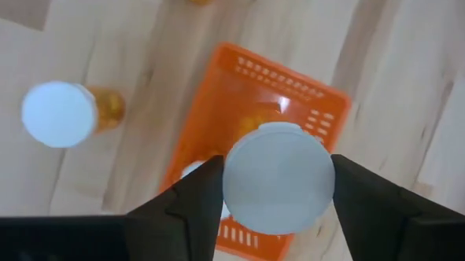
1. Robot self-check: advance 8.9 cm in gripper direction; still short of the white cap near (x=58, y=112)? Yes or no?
No
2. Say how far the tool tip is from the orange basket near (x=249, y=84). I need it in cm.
14.5 cm
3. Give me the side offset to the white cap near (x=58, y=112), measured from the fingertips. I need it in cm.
14.0 cm left
